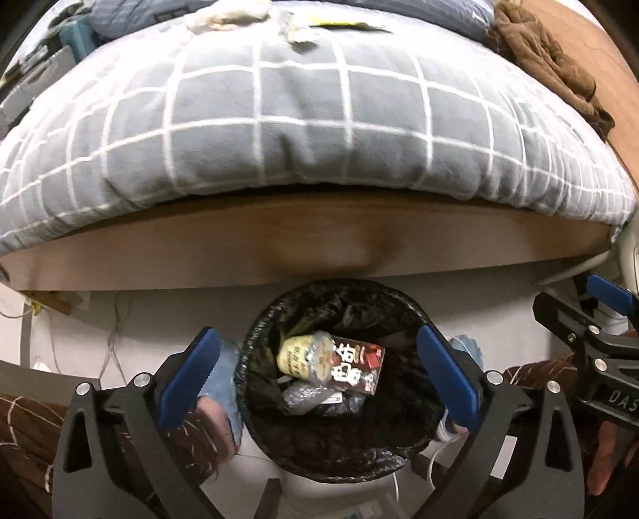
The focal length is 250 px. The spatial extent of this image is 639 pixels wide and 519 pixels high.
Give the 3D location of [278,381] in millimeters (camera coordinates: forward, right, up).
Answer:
(397, -68, -211)

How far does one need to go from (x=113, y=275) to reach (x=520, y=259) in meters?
0.678

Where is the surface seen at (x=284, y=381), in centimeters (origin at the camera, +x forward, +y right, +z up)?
(42.0, -6.2, -22.3)

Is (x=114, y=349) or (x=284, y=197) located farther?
(x=114, y=349)

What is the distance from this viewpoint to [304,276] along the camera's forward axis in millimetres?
311

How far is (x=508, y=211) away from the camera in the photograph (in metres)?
0.195

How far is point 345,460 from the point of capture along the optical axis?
252 millimetres

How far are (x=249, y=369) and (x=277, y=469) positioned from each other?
1.217 feet

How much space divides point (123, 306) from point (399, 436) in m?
0.722

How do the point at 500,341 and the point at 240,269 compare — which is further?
the point at 500,341

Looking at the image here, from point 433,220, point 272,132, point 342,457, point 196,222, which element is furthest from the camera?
point 342,457

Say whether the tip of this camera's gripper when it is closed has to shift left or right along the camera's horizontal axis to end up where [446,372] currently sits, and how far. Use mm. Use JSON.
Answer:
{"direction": "right", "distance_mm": 52}

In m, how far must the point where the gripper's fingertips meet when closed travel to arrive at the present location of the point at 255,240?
0.118

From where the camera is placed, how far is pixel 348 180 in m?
0.141

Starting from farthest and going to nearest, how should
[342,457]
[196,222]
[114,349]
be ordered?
[114,349], [342,457], [196,222]

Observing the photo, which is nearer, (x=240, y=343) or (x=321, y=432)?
(x=321, y=432)

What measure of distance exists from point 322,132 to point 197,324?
55.2 centimetres

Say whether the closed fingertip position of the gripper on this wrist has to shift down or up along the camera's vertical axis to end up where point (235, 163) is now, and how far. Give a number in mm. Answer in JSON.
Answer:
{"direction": "up", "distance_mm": 85}

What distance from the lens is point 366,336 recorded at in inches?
16.84

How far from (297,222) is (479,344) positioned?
0.622m

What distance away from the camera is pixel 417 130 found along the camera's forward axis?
0.113 metres

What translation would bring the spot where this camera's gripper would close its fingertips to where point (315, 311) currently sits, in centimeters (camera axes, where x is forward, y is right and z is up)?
(21.6, -0.2, -3.6)

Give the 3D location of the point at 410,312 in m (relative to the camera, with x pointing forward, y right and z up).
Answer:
(0.319, 0.130, -0.070)

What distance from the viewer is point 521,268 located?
0.641m

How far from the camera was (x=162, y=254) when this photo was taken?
0.218 metres

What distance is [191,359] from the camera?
0.083 meters
